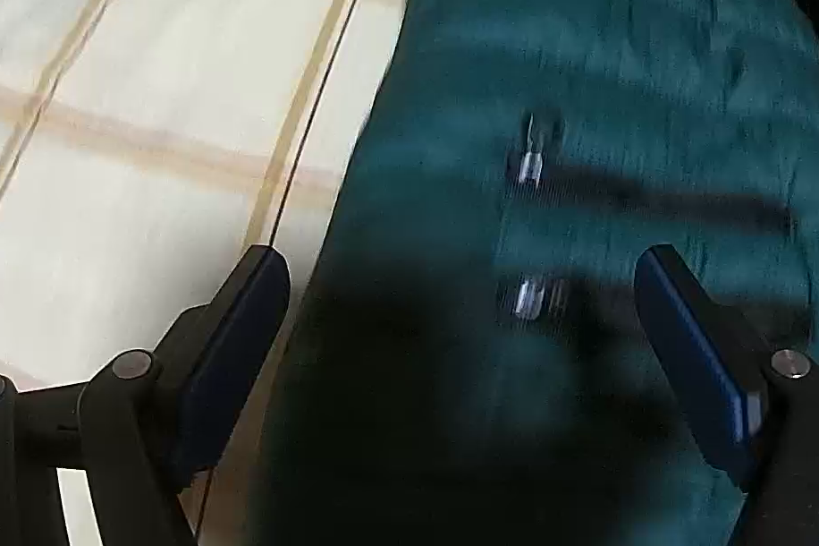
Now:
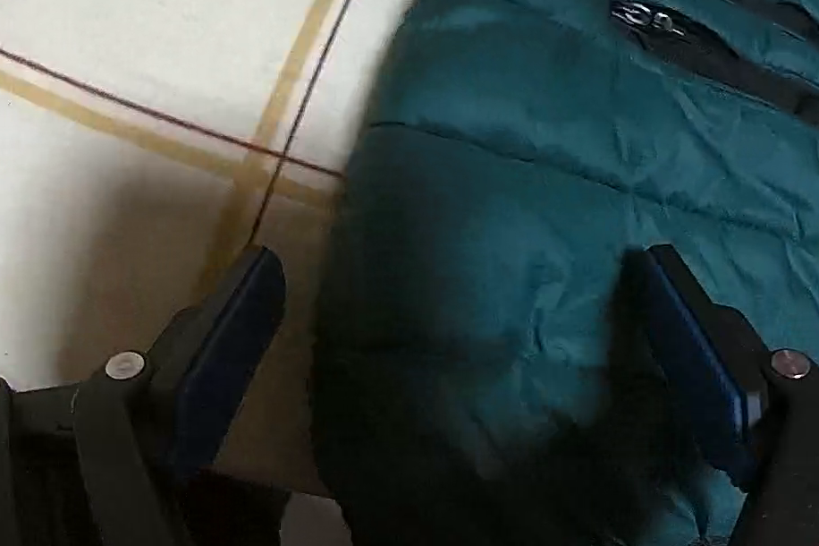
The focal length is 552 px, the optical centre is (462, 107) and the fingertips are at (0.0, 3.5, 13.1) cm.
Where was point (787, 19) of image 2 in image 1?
[736, 214]
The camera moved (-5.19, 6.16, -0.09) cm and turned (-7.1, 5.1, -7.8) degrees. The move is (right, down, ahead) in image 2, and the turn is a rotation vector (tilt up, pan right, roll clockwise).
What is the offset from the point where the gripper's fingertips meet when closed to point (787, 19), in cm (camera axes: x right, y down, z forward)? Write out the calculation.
Match in image 1: (736, 214)
Lens distortion: too large to triangulate
Depth ≈ 18.2 cm
Right of the camera ≈ 12.4 cm
Down from the camera ≈ -3.4 cm
Offset = (right, down, depth) − fingertips = (12.4, -3.4, 18.2) − (0.0, 3.5, 13.1) = (12.4, -6.9, 5.1) cm
Would the fingertips close on that exact spot? no
